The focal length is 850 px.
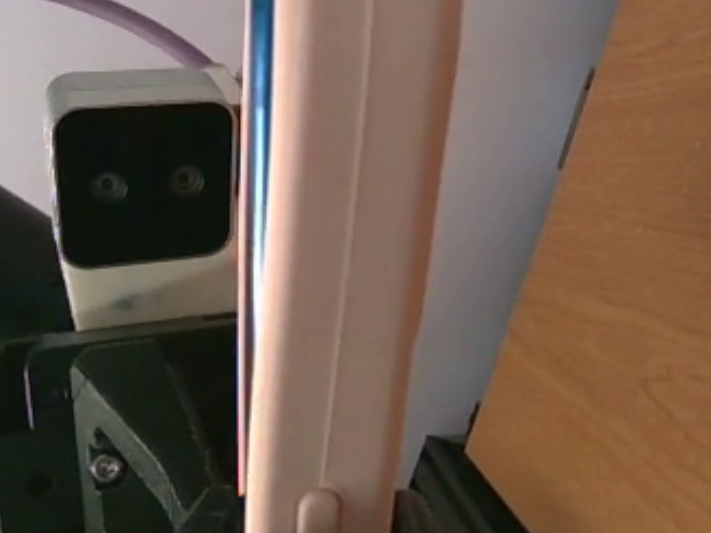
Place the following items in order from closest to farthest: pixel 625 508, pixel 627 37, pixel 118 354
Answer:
pixel 118 354
pixel 625 508
pixel 627 37

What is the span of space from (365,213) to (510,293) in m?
0.689

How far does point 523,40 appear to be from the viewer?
70.3 cm

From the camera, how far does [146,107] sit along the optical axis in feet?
0.616

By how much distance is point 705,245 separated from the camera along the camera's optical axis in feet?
1.464

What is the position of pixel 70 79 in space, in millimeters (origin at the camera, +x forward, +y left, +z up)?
(193, 67, 44)

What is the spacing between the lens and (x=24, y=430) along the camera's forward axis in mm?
206

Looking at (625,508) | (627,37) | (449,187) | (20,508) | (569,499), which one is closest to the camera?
(20,508)

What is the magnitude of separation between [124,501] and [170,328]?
0.137 feet

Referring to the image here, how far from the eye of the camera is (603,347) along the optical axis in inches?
20.24

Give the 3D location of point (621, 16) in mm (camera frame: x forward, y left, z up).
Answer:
(617, -191, 181)

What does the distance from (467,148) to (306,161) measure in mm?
664

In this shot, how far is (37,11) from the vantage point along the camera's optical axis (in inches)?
24.80

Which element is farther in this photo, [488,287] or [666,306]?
[488,287]

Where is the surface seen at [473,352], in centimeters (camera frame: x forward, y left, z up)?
(74.2, -10.0, -7.3)

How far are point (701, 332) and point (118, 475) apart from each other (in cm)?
33.2

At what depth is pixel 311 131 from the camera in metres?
0.060

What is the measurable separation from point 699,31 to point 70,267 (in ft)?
1.419

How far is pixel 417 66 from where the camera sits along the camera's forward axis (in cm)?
6.0

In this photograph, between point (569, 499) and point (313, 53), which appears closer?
point (313, 53)

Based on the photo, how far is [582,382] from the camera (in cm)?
52.8

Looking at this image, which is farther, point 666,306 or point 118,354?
point 666,306

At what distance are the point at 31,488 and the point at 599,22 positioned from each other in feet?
2.069
